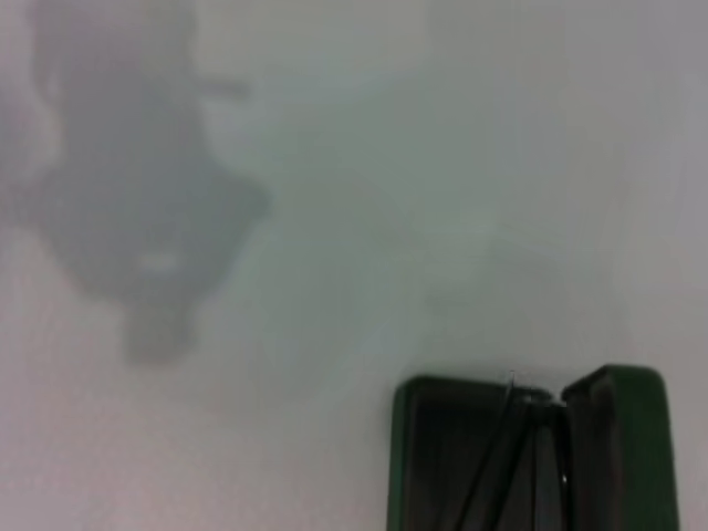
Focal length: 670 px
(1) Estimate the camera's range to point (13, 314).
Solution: About 247 millimeters.
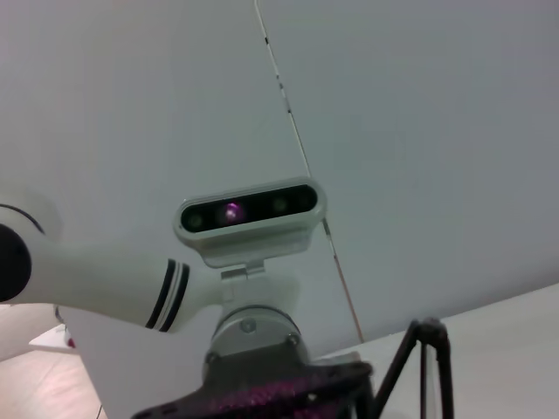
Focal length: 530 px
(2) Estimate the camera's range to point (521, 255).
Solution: About 754 millimeters.
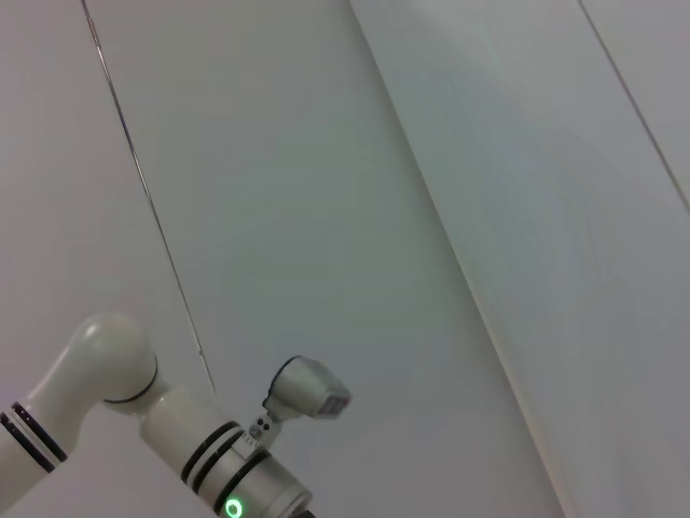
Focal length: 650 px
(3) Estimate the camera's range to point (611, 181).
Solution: About 668 millimeters.
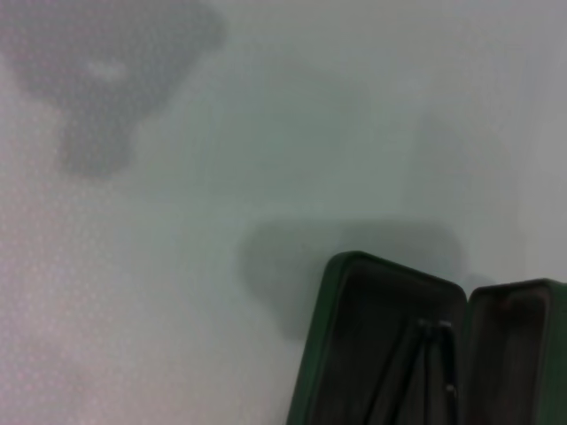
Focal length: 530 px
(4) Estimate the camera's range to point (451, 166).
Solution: About 246 millimeters.
